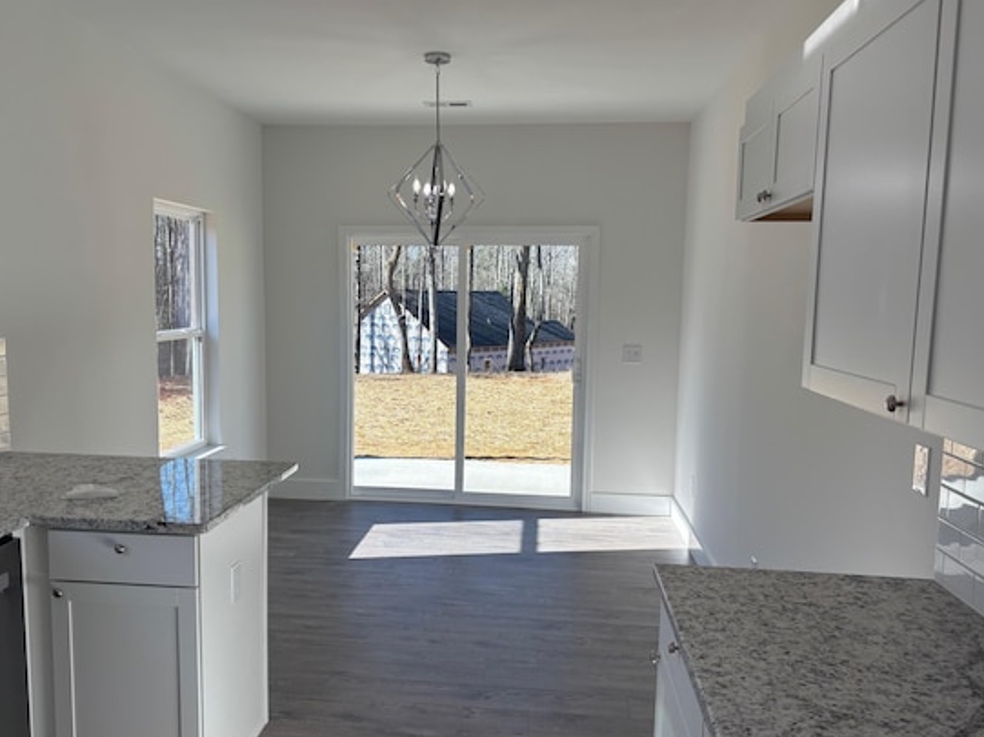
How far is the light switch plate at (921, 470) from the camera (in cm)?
211.9
